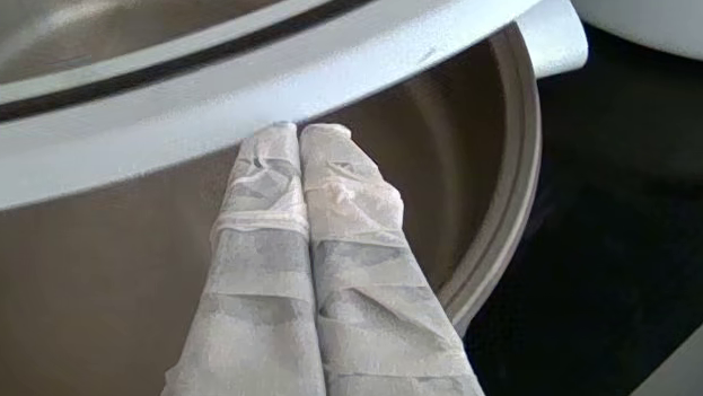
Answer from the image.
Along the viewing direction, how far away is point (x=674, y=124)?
44.5 cm

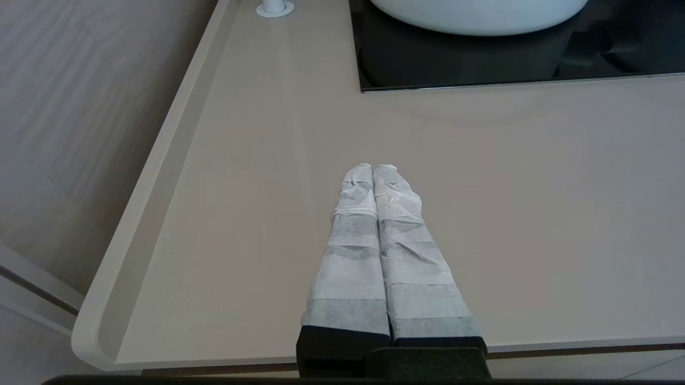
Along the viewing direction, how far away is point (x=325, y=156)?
32.4 cm

